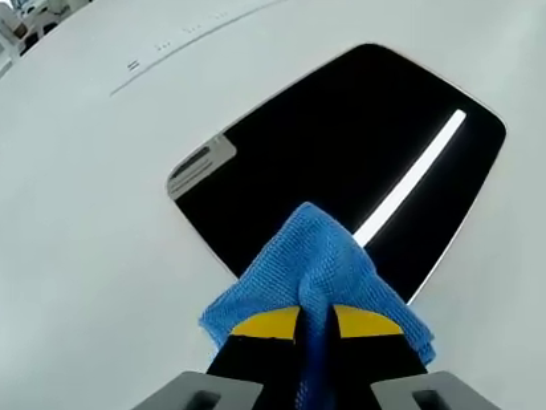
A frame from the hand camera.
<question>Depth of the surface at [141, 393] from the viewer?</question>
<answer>13.1cm.</answer>
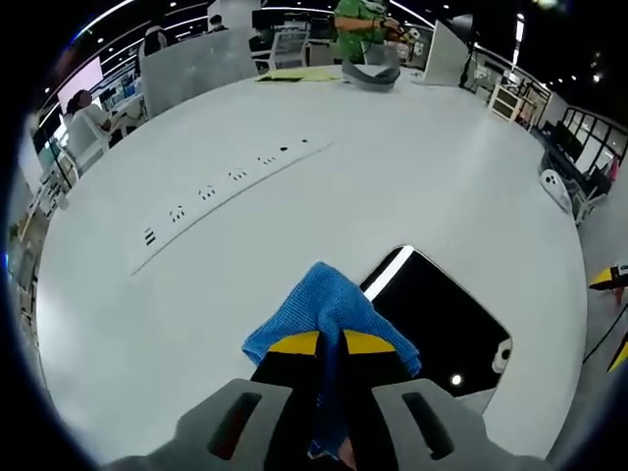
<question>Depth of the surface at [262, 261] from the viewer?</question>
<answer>16.6cm.</answer>
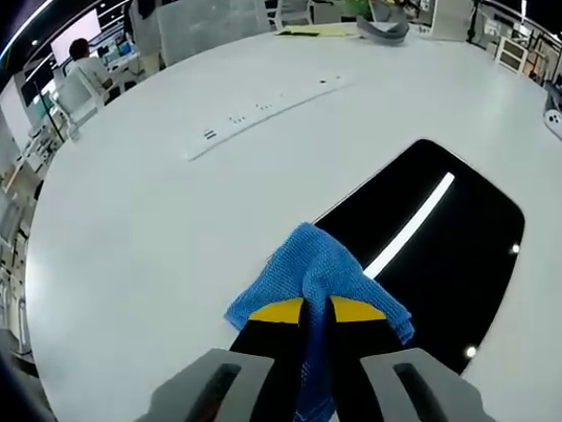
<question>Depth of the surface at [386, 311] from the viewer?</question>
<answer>10.3cm.</answer>
